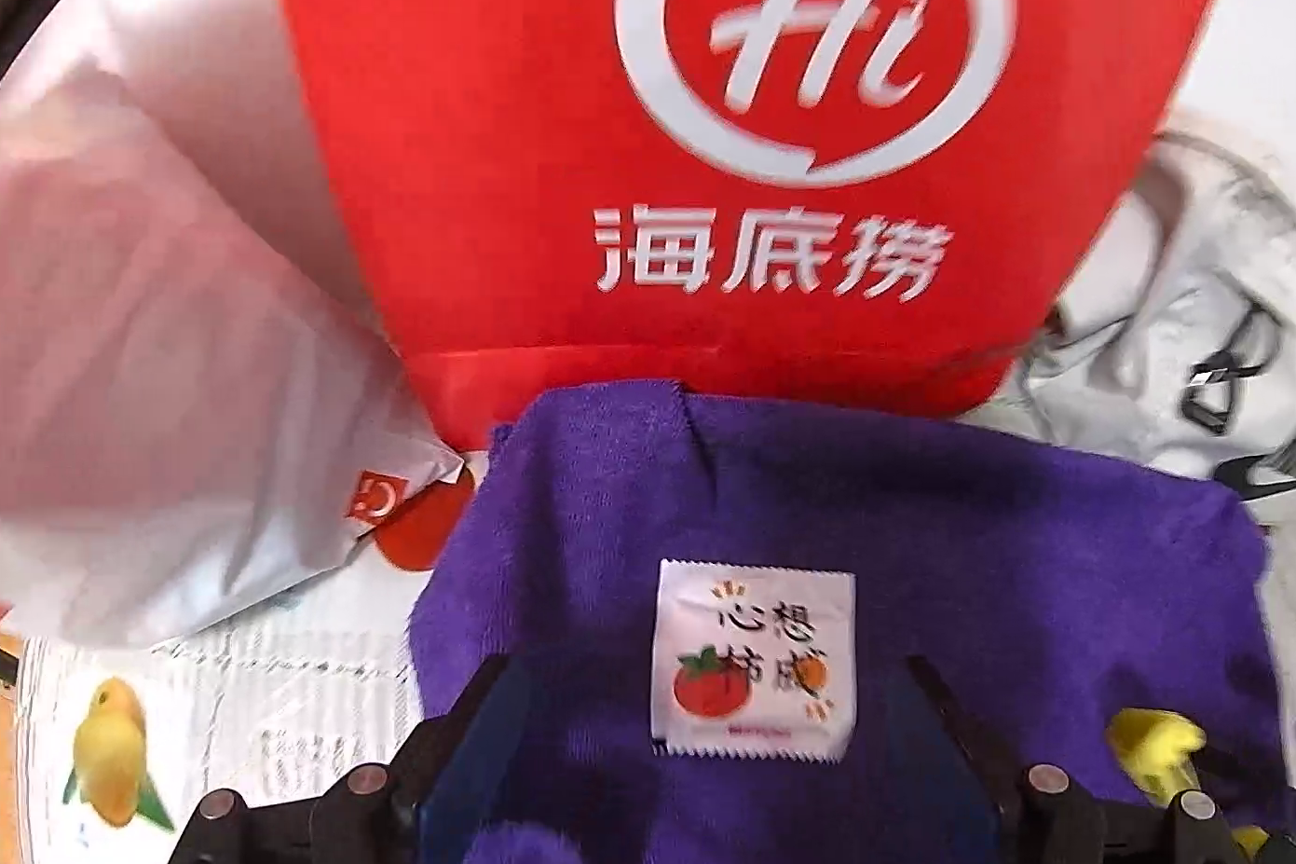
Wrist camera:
Question: Can I get the width of the small white sachet?
Answer: 6.4 centimeters

Question: depth check: the red paper bag vs the purple towel, which is farther
Answer: The purple towel

Question: What depth does the camera see the small white sachet at?
Answer: 17.1 centimeters

Question: Checking: how far is the red paper bag @ [530, 145] from the small white sachet @ [754, 665]?
Answer: 15.4 centimeters

